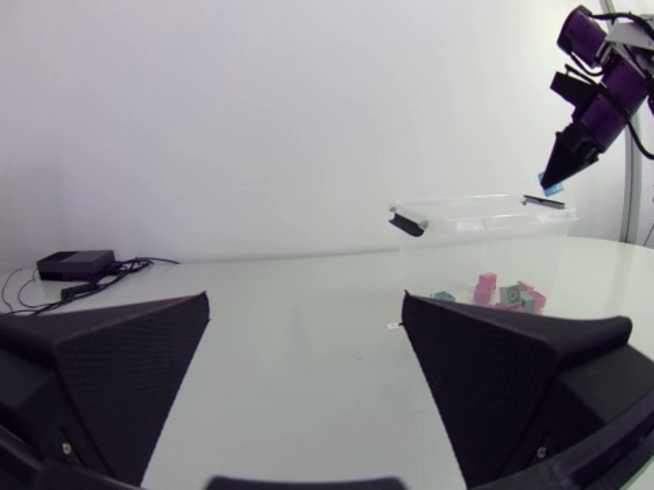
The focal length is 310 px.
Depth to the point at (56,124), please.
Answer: 622mm
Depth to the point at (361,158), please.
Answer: 762mm
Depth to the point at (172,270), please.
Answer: 733mm
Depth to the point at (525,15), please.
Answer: 668mm
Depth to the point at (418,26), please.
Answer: 669mm
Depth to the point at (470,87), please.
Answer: 731mm
